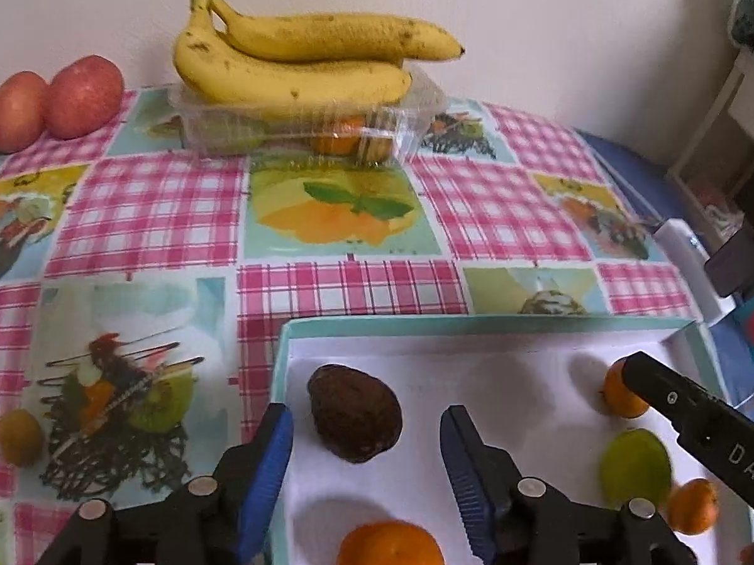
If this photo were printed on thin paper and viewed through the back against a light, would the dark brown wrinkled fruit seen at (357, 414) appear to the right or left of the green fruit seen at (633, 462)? right
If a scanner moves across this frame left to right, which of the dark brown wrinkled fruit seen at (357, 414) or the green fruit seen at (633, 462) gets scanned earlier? the dark brown wrinkled fruit
